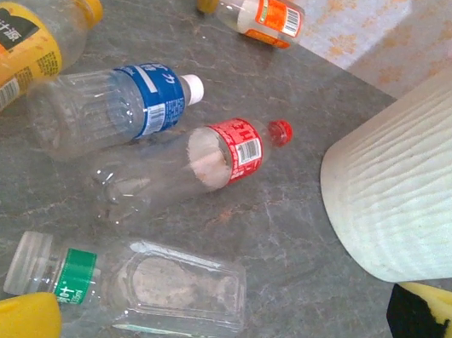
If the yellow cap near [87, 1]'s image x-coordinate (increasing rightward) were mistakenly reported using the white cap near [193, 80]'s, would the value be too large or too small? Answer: too large
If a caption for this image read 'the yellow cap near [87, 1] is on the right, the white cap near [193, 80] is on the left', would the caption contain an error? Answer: yes
